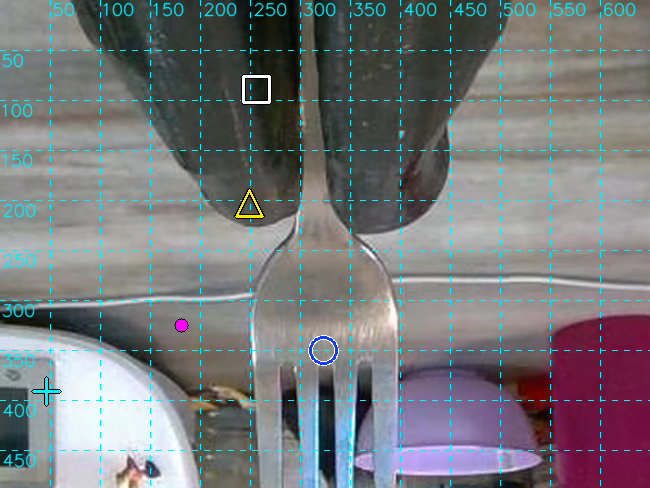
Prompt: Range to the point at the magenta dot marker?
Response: about 46.6 centimetres

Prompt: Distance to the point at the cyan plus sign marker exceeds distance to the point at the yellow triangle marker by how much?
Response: about 34.4 centimetres

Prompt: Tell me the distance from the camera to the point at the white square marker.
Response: about 6.8 centimetres

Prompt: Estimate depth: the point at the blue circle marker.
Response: about 12.8 centimetres

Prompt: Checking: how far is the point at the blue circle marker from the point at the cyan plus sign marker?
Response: about 35.2 centimetres

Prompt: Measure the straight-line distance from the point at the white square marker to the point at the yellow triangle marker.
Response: about 2.6 centimetres

